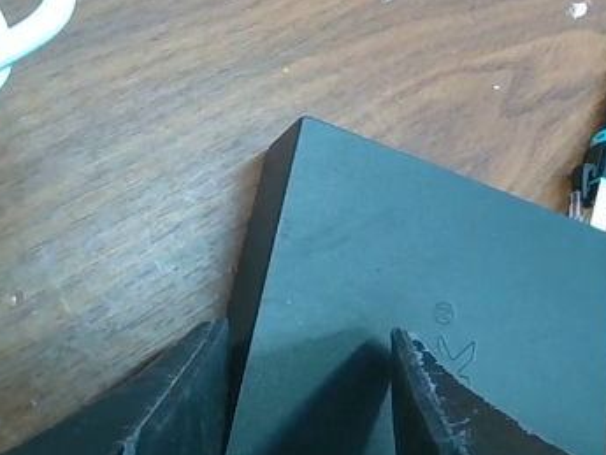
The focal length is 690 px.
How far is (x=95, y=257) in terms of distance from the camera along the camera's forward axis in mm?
159

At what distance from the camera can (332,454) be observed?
0.469ft

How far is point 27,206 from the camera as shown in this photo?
0.16 meters

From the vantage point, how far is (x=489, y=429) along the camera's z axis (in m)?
0.09

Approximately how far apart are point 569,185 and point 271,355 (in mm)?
125

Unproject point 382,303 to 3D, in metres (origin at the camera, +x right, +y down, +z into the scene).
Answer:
(0.018, 0.017, 0.154)

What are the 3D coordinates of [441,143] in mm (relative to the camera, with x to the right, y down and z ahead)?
(41, -25, 201)

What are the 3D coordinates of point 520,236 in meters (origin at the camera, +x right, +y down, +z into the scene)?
(0.055, 0.002, 0.169)

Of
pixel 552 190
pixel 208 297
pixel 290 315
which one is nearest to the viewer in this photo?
pixel 290 315

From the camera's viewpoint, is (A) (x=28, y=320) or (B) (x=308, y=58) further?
(B) (x=308, y=58)

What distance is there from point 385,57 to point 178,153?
7.0cm

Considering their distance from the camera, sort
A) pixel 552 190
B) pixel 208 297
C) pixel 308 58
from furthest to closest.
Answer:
pixel 552 190 → pixel 308 58 → pixel 208 297

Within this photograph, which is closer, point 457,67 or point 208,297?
point 208,297

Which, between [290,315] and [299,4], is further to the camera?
[299,4]

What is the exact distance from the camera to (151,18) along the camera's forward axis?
0.18 meters

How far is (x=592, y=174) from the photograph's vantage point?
0.21m

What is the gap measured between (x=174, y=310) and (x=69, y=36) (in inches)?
2.77

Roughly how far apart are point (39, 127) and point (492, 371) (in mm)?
119

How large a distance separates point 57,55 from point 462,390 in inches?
4.82

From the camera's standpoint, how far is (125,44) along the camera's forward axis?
17.2 cm

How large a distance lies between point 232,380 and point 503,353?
0.07 m

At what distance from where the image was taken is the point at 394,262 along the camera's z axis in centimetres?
15.7

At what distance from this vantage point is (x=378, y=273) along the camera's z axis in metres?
0.15
